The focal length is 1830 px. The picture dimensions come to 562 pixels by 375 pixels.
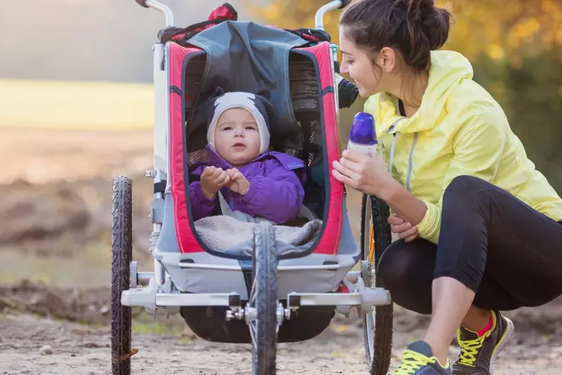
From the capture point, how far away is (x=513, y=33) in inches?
601

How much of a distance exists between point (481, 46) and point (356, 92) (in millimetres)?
8512

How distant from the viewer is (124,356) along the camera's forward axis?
7.28 metres

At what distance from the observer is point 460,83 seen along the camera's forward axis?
626 cm

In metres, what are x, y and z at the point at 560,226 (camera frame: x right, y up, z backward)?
(0.95, -0.13, -6.20)

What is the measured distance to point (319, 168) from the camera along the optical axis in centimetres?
734

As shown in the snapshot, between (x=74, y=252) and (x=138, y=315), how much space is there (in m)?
3.06

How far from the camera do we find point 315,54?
23.6ft

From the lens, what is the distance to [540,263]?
6.15 meters

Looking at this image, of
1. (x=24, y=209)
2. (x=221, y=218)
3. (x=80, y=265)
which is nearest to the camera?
(x=221, y=218)

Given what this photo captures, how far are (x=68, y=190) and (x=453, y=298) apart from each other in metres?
12.4

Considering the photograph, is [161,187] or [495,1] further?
[495,1]

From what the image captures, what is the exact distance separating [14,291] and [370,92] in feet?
17.9

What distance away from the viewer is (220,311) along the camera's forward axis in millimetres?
6262

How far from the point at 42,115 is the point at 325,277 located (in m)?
20.7

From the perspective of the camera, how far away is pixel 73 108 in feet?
95.8

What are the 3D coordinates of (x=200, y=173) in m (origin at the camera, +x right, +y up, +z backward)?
(-0.31, 0.06, -7.22)

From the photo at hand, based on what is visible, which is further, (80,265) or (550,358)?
(80,265)

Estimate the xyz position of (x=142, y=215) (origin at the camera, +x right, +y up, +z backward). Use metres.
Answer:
(-1.30, -0.26, -17.16)

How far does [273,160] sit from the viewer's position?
7.26 meters

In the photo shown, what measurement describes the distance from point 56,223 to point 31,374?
839cm

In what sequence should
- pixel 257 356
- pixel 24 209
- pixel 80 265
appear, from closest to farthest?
pixel 257 356, pixel 80 265, pixel 24 209
